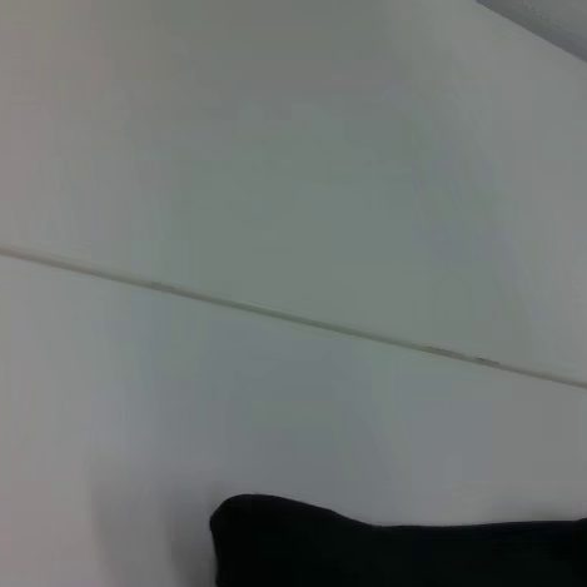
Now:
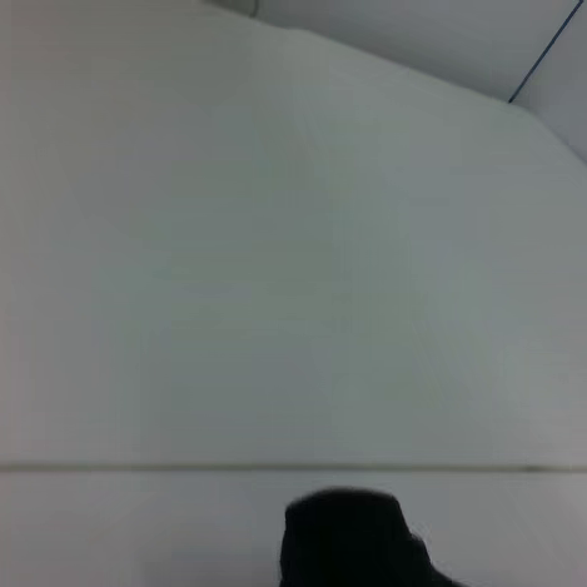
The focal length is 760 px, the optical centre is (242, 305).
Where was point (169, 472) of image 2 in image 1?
[287, 324]
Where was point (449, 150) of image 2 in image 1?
[550, 101]
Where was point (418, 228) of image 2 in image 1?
[519, 164]
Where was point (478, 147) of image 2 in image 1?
[577, 103]
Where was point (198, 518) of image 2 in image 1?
[313, 368]
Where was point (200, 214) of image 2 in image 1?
[316, 109]
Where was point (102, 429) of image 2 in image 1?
[227, 274]
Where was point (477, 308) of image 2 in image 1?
[573, 246]
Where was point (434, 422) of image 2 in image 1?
[531, 336]
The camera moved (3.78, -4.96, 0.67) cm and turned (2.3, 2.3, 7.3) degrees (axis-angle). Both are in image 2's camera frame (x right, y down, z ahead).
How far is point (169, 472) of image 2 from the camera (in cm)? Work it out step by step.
Match in image 1: (287, 324)
Lens distortion: small
Corrected for the turn = (287, 324) rotated by (-2.3, -2.3, -7.3) degrees = (261, 351)
Parallax in y = 351 - 472 = -121 px
Pixels from centre = 351 - 305 = 46 px
Depth = (focal length × move down - pixels from centre × move ahead) / parallax = (760 × (-4.96) - 46 × 0.67) / (-121) = (-3769.6 - 30.82) / (-121) = -3800.42 / (-121) = 31.4 cm
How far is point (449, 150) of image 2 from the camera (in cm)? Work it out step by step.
Match in image 1: (550, 101)
Lens distortion: small
Corrected for the turn = (550, 101) rotated by (-2.3, -2.3, -7.3) degrees = (486, 102)
Parallax in y = 102 - 150 = -48 px
Pixels from centre = 102 - 305 = -203 px
Depth = (focal length × move down - pixels from centre × move ahead) / parallax = (760 × (-4.96) - (-203) × 0.67) / (-48) = (-3769.6 - (-136.01)) / (-48) = -3633.59 / (-48) = 75.7 cm
